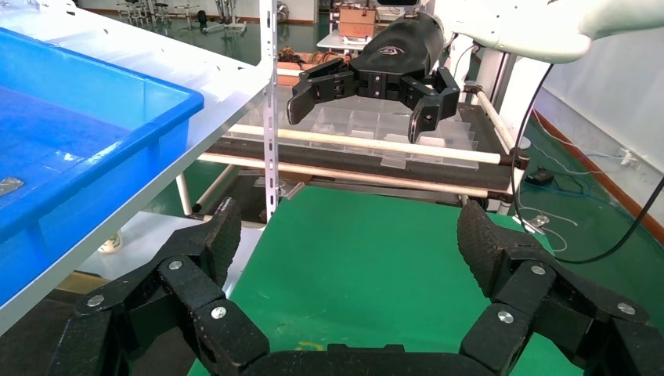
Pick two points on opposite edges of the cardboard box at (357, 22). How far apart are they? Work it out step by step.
Actual size ≈ 30.6 cm
Endpoints: (339, 22), (374, 23)
Apparent size = sqrt((374 - 339)^2 + (23 - 22)^2) = 35 px
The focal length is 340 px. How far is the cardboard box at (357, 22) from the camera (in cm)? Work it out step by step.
Depth = focal length * actual size / apparent size = 340 * 30.6 / 35 = 297.3 cm
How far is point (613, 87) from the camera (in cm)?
241.5
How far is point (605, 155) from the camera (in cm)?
241.5
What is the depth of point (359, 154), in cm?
108.4
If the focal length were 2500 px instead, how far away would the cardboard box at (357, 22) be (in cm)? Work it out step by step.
Depth = focal length * actual size / apparent size = 2500 * 30.6 / 35 = 2185.7 cm
